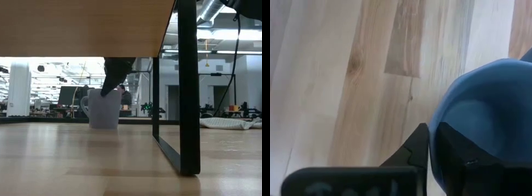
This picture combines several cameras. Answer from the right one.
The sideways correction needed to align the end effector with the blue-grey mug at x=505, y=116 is 6.5 cm to the right.
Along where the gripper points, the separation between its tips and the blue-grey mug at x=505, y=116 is 3.3 cm.
